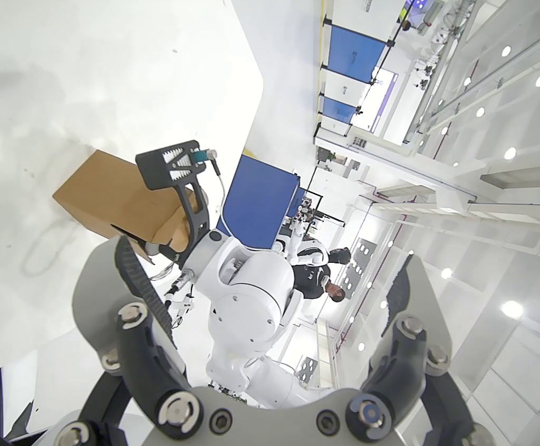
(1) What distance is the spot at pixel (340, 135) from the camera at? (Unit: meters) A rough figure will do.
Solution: About 7.3 metres
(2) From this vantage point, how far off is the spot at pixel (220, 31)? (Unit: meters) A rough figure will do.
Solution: About 0.5 metres
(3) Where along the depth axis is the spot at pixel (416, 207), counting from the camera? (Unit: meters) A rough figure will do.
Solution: About 8.4 metres
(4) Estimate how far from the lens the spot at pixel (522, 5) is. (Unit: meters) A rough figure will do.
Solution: About 5.2 metres
